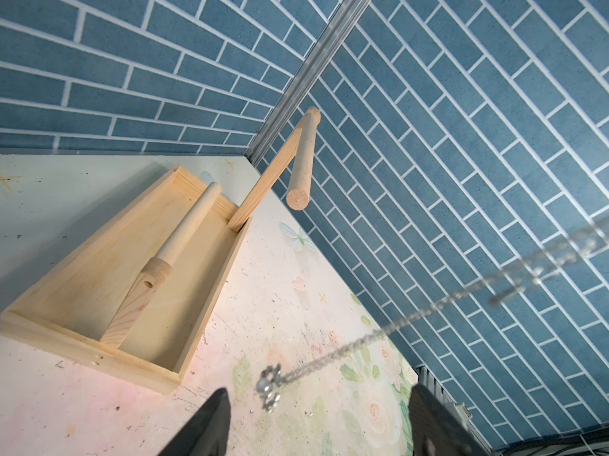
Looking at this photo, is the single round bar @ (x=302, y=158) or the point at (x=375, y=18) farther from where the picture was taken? the point at (x=375, y=18)
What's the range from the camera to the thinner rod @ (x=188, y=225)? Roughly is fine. 24 centimeters
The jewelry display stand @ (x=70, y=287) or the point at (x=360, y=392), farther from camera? the point at (x=360, y=392)
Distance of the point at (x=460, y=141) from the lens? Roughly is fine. 51 centimeters
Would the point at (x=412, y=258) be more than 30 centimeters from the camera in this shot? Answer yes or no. yes
